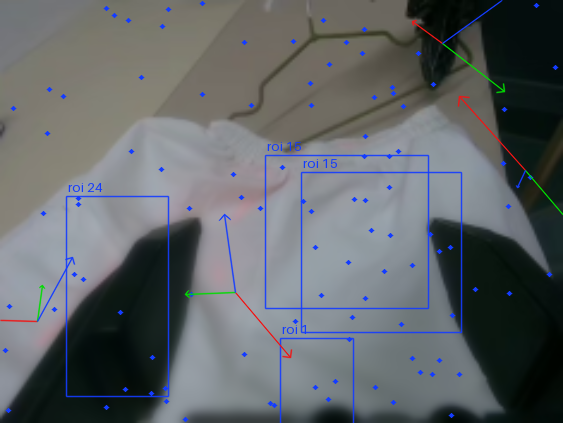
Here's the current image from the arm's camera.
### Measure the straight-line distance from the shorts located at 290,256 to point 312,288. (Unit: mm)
It comes to 30 millimetres.

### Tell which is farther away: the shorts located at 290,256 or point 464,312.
The shorts located at 290,256 is further away.

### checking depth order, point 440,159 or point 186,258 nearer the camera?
Point 186,258 sits closer.

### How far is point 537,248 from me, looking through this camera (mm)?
Approximately 220 millimetres.

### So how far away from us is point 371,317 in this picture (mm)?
Roughly 214 millimetres.

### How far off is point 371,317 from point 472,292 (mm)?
Around 141 millimetres.

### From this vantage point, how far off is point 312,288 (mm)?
Its depth is about 234 millimetres.

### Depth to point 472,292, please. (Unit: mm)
About 82 millimetres.

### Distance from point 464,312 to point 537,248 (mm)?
Straight line: 182 millimetres.

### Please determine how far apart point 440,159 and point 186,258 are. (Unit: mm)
I get 236 millimetres.

